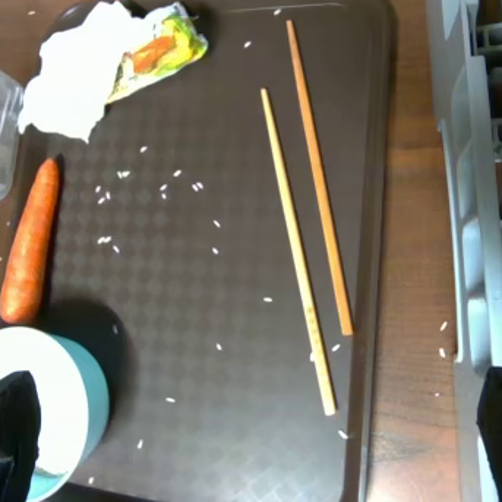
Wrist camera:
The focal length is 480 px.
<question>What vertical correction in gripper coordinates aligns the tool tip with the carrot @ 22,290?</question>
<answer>down by 12 centimeters</answer>
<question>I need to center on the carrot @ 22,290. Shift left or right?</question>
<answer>left</answer>
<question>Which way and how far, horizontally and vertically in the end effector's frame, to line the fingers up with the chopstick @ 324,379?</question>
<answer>right by 4 centimeters, down by 15 centimeters</answer>
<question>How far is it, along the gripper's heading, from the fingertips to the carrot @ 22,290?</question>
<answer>24 centimeters</answer>
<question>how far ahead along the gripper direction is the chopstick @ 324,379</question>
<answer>18 centimeters</answer>
